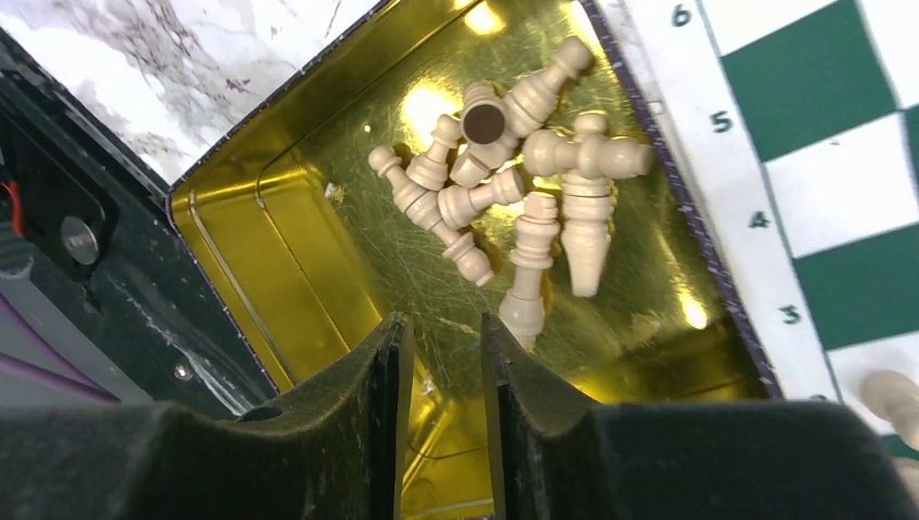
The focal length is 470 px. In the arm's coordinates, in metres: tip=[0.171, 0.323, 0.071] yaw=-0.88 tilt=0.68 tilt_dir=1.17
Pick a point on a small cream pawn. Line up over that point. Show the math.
Small cream pawn: pixel (464, 203)
Where the gripper would land: (487, 281)
Offset right in the picture ≈ -0.009 m
Offset up in the picture ≈ 0.032 m
Picture right, in the arm's axes = (cos(yaw), sin(yaw)) = (cos(-0.88), sin(-0.88)) = (0.637, -0.771)
Picture up, in the arm's axes = (-sin(yaw), cos(yaw)) = (0.771, 0.637)
Move = offset right × picture right + offset up × picture up = -0.009 × (0.637, -0.771) + 0.032 × (0.771, 0.637) = (0.019, 0.027) m
Target = tip + move = (0.171, 0.323) + (0.019, 0.027) = (0.190, 0.350) m
Length of the move = √(0.019² + 0.027²) = 0.033 m
Lined up already (within 0.02 m)? 0.033 ≥ 0.02, so no
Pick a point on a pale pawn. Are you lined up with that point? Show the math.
Pale pawn: pixel (416, 199)
Where the gripper would land: (487, 281)
Offset right in the picture ≈ -0.028 m
Offset up in the picture ≈ 0.032 m
Picture right, in the arm's axes = (cos(yaw), sin(yaw)) = (cos(-0.88), sin(-0.88)) = (0.637, -0.771)
Picture up, in the arm's axes = (-sin(yaw), cos(yaw)) = (0.771, 0.637)
Move = offset right × picture right + offset up × picture up = -0.028 × (0.637, -0.771) + 0.032 × (0.771, 0.637) = (0.007, 0.042) m
Target = tip + move = (0.171, 0.323) + (0.007, 0.042) = (0.178, 0.365) m
Length of the move = √(0.007² + 0.042²) = 0.043 m
Lined up (within 0.02 m)? 0.043 ≥ 0.02, so no
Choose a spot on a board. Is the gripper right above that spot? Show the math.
Board: pixel (776, 81)
Where the gripper would land: (487, 281)
Offset right in the picture ≈ 0.091 m
Offset up in the picture ≈ 0.073 m
Picture right, in the arm's axes = (cos(yaw), sin(yaw)) = (cos(-0.88), sin(-0.88)) = (0.637, -0.771)
Picture up, in the arm's axes = (-sin(yaw), cos(yaw)) = (0.771, 0.637)
Move = offset right × picture right + offset up × picture up = 0.091 × (0.637, -0.771) + 0.073 × (0.771, 0.637) = (0.114, -0.024) m
Target = tip + move = (0.171, 0.323) + (0.114, -0.024) = (0.285, 0.299) m
Length of the move = √(0.114² + (-0.024)²) = 0.116 m
Lined up (within 0.02 m)? 0.116 ≥ 0.02, so no
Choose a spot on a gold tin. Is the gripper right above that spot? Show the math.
Gold tin: pixel (316, 260)
Where the gripper would land: (487, 281)
Offset right in the picture ≈ -0.089 m
Offset up in the picture ≈ -0.001 m
Picture right, in the arm's axes = (cos(yaw), sin(yaw)) = (cos(-0.88), sin(-0.88)) = (0.637, -0.771)
Picture up, in the arm's axes = (-sin(yaw), cos(yaw)) = (0.771, 0.637)
Move = offset right × picture right + offset up × picture up = -0.089 × (0.637, -0.771) + (-0.001) × (0.771, 0.637) = (-0.057, 0.068) m
Target = tip + move = (0.171, 0.323) + (-0.057, 0.068) = (0.114, 0.391) m
Length of the move = √((-0.057)² + 0.068²) = 0.089 m
Lined up (within 0.02 m)? 0.089 ≥ 0.02, so no
